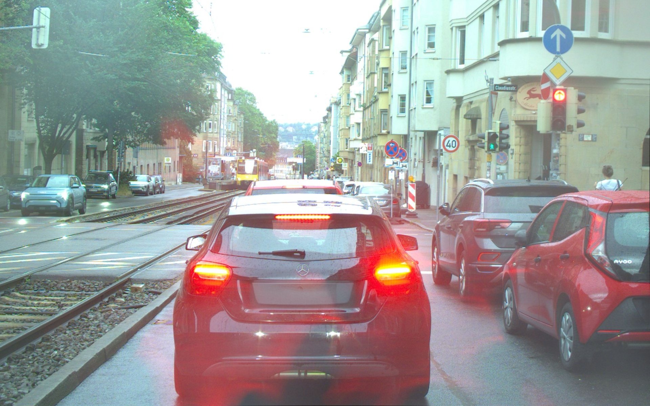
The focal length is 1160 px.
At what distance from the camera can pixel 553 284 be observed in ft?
33.0

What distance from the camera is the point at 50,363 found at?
9.59 metres

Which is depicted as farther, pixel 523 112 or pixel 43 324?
pixel 523 112

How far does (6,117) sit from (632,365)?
56.3 m

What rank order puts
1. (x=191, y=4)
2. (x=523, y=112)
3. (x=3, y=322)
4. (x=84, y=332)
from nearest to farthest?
(x=84, y=332)
(x=3, y=322)
(x=523, y=112)
(x=191, y=4)

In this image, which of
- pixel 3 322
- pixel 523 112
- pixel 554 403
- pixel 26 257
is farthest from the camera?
pixel 523 112

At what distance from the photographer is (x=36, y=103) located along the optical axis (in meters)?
57.5

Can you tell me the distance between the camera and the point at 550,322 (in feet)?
33.2

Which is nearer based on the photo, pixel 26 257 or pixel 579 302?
pixel 579 302

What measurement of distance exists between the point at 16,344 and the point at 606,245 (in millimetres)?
5735

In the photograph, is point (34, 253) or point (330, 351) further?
point (34, 253)

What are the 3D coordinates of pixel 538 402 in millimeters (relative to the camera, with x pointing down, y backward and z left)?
(1414, -8099, -1508)

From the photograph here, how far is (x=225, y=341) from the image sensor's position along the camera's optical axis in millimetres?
7559

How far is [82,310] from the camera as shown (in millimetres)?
14389

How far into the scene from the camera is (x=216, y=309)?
7609 mm

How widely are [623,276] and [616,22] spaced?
3149 centimetres

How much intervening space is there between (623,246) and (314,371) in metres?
3.04

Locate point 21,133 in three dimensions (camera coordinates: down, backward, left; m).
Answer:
(-3.61, -63.86, 16.56)

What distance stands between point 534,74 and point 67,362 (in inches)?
1056

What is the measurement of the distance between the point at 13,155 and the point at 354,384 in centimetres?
5862

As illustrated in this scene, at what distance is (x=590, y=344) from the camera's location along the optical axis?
898 centimetres

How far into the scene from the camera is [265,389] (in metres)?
7.81

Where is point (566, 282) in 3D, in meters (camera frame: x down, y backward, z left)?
(0.68, -9.60, -2.02)
